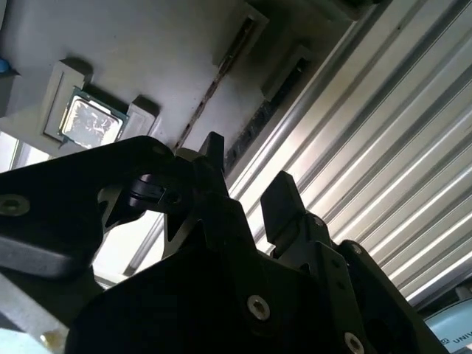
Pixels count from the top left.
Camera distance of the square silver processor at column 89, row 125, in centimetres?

18.7 cm

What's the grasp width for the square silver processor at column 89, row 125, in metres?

0.034 m

